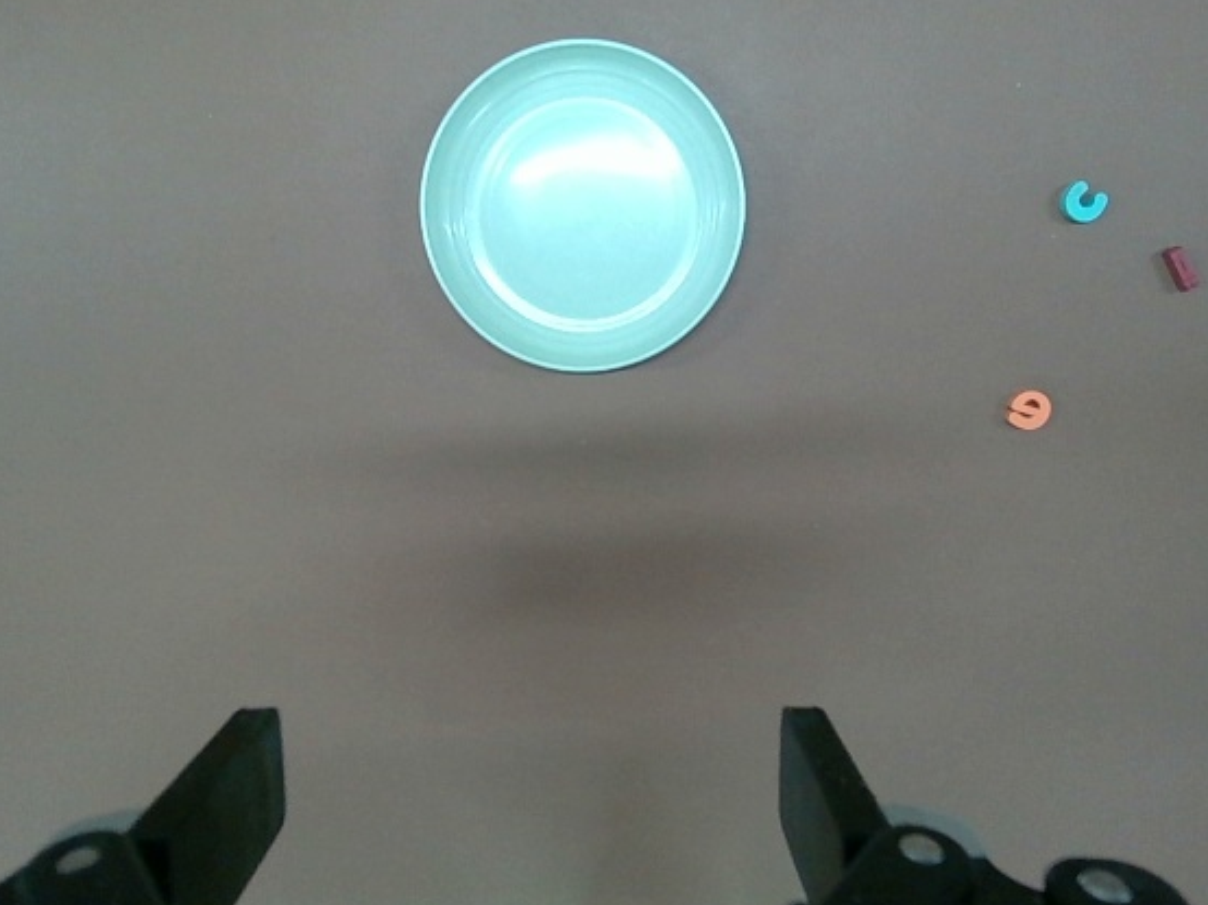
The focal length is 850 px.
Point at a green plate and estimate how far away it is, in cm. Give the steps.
Position in the image: (583, 188)
Edges: (467, 90), (698, 321)
Size in the image = √((698 − 467)² + (321 − 90)²) = 327 px
True size ≈ 19.8 cm
Distance = focal length × true size ÷ size in the image = 850 × 19.8 ÷ 327 = 51.5 cm
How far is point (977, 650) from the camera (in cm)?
57.6
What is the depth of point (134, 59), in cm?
53.4
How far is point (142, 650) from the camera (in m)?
0.611
